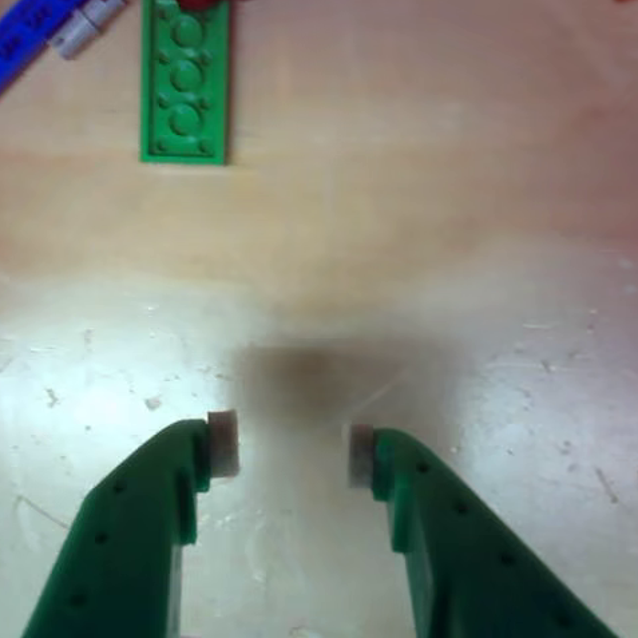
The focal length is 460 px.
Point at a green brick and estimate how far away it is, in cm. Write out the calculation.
Pixel: (166, 88)
Edges: (141, 79), (227, 81)
Apparent span = sqrt((227 - 141)**2 + (81 - 79)**2) = 86 px
True span ~ 2.5 cm
Depth = focal length * true span / apparent span = 460 * 2.5 / 86 = 13.4 cm
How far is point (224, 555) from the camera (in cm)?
15.1
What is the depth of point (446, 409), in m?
0.143
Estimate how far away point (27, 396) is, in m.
0.152
